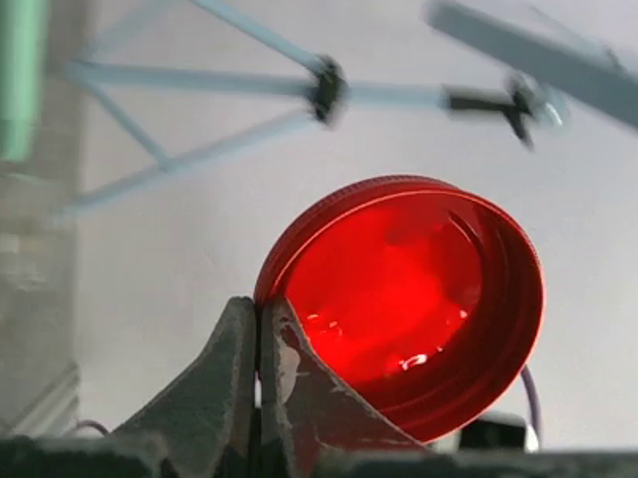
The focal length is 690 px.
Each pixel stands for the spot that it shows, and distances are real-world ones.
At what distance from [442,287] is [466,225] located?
0.057 feet

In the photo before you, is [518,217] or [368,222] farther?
[518,217]

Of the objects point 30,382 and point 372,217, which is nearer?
point 372,217

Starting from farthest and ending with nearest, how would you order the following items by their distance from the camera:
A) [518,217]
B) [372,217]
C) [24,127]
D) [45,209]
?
1. [518,217]
2. [45,209]
3. [24,127]
4. [372,217]

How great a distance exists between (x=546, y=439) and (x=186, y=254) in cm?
53.1

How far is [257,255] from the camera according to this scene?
0.897 metres

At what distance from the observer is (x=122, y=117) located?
840 mm

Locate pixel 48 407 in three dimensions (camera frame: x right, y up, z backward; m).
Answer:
(-0.308, -0.192, -0.760)

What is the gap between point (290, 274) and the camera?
145 millimetres

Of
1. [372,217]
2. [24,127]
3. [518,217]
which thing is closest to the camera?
[372,217]

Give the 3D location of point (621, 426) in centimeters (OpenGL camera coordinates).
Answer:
(39.3, -24.5, -93.1)

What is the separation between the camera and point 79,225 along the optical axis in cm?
85.3

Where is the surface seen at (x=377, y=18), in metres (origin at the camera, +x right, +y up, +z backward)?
(0.073, 0.282, -0.873)

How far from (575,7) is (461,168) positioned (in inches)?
10.01

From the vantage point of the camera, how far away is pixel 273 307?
13.1cm

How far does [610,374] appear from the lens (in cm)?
92.2

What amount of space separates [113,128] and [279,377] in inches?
32.07

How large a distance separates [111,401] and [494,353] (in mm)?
821

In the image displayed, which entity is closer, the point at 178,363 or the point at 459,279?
the point at 459,279

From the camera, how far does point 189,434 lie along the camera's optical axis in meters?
0.076

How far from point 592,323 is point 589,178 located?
7.40 inches

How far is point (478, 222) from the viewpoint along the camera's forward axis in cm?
16.4

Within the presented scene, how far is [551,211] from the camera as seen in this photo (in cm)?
89.5
